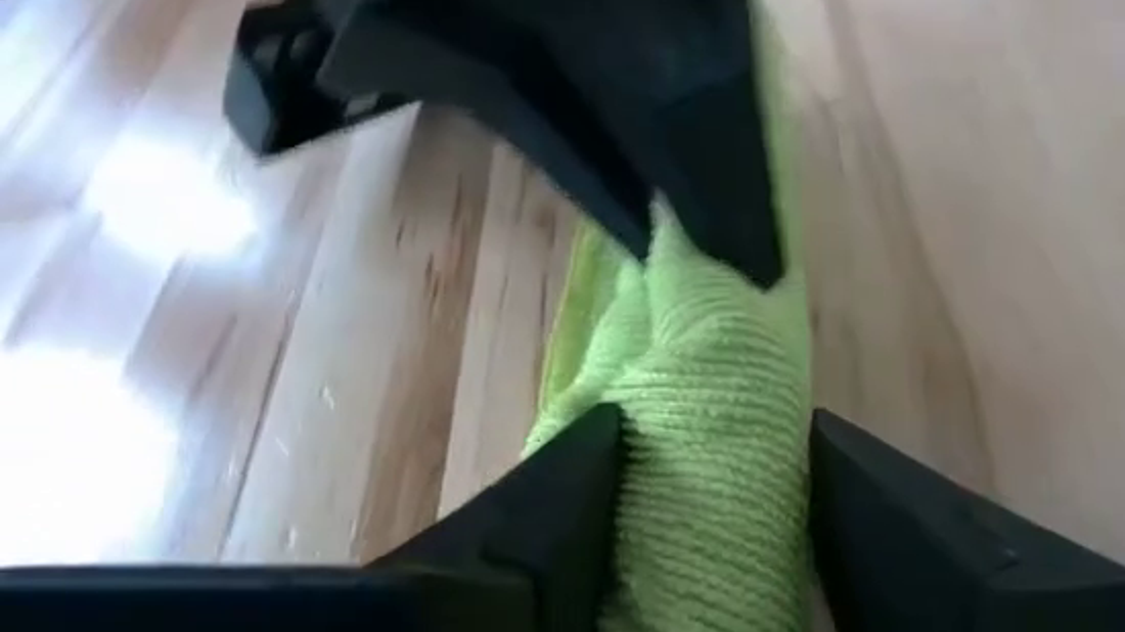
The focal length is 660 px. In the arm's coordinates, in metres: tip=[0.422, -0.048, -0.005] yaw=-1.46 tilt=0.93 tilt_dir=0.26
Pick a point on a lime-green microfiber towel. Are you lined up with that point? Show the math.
Lime-green microfiber towel: pixel (680, 346)
Where the gripper would land if lowered vertically: (721, 440)
Offset right in the image ≈ -0.003 m
Offset up in the image ≈ 0.008 m
Image right, in the arm's axes = (cos(yaw), sin(yaw)) = (cos(-1.46), sin(-1.46)) = (0.111, -0.994)
Image up, in the arm's axes = (-sin(yaw), cos(yaw)) = (0.994, 0.111)
Move = offset right × image right + offset up × image up = -0.003 × (0.111, -0.994) + 0.008 × (0.994, 0.111) = (0.008, 0.004) m
Goal = tip + move = (0.422, -0.048) + (0.008, 0.004) = (0.430, -0.044) m
Distance to move = √(0.008² + 0.004²) = 0.009 m
Lined up (within 0.02 m)? 0.009 < 0.02, so yes
